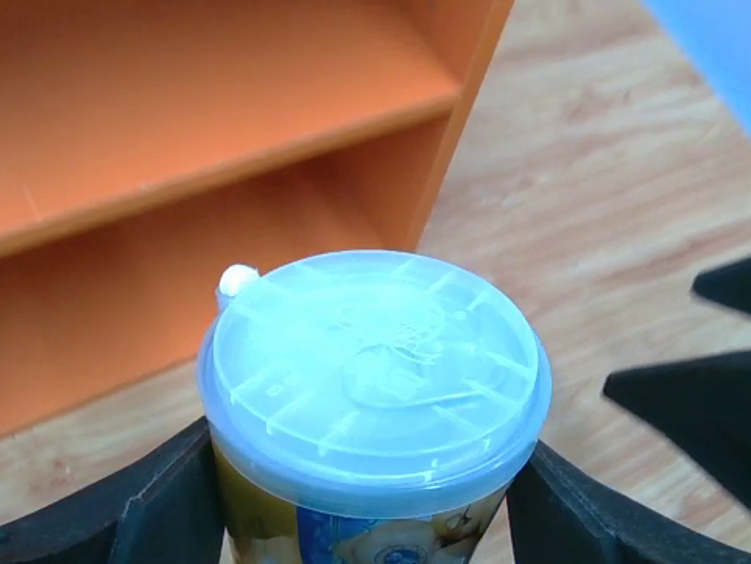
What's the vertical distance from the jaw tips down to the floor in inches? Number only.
10.4
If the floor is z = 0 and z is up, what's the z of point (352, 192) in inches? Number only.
0.8
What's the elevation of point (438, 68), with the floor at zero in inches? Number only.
7.4
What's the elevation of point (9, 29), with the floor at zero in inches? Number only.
7.4
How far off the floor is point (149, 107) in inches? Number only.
7.4
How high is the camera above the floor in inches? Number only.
16.0
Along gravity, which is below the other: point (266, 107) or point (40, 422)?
point (40, 422)
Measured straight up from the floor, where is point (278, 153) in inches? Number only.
7.3
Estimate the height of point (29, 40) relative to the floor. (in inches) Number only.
7.4
